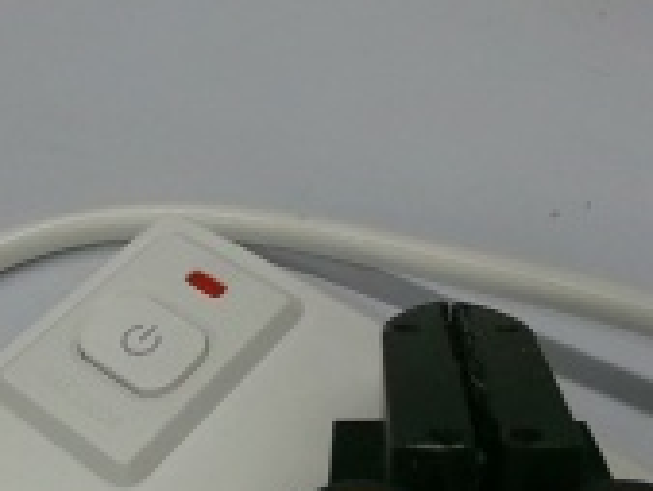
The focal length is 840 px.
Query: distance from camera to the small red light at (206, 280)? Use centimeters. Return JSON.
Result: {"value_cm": 13.1}
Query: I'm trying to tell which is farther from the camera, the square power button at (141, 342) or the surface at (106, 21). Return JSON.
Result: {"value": "surface at (106, 21)"}
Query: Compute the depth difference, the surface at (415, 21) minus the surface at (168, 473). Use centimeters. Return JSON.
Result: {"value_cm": 11.8}
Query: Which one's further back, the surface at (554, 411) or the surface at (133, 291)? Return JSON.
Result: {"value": "surface at (133, 291)"}
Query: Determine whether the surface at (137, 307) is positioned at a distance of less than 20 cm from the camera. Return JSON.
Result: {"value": true}
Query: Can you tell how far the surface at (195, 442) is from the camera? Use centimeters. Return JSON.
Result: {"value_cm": 11.2}
